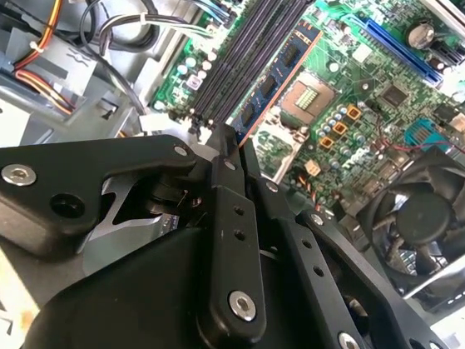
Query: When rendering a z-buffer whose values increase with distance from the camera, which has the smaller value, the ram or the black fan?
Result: the ram
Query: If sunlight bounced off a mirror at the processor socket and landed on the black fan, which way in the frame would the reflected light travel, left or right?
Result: right
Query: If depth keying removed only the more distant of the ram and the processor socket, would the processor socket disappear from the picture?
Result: yes
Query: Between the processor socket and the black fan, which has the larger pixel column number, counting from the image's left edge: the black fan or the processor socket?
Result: the black fan
